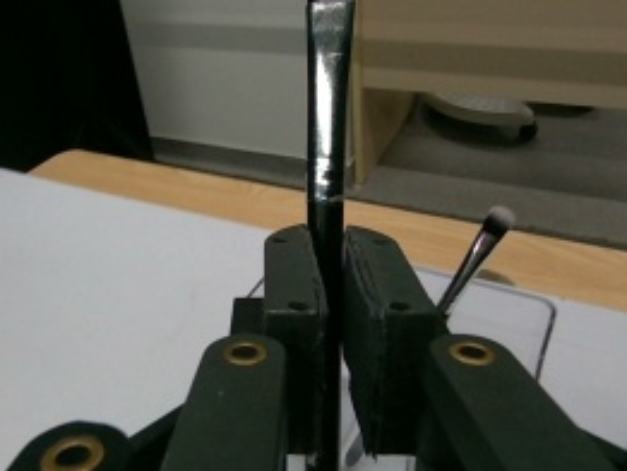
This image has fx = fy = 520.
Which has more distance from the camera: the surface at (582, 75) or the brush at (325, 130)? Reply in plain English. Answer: I'd go with the surface at (582, 75).
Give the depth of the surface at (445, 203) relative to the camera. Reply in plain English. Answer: Depth: 62.3 inches.
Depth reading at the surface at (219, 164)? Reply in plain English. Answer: 70.9 inches.
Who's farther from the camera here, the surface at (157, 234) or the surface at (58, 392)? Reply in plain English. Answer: The surface at (157, 234) is deeper.
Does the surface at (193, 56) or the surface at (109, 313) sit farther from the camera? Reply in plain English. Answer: The surface at (193, 56), I'd say.
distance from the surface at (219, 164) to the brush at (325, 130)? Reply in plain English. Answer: My estimate is 69.1 inches.
